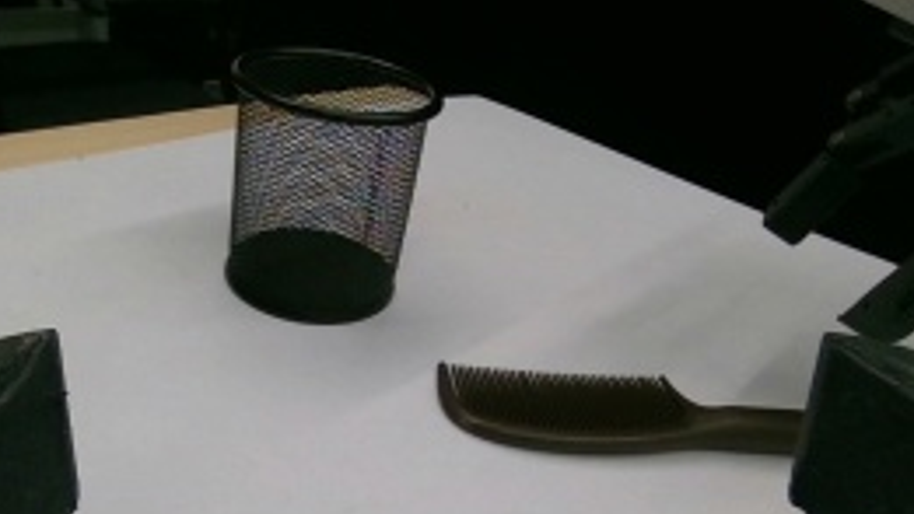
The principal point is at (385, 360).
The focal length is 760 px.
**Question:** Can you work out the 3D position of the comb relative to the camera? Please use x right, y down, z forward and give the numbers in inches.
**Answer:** (2.7, 0.8, 12.5)

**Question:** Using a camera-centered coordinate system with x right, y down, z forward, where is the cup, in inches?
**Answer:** (-0.4, -3.6, 11.6)

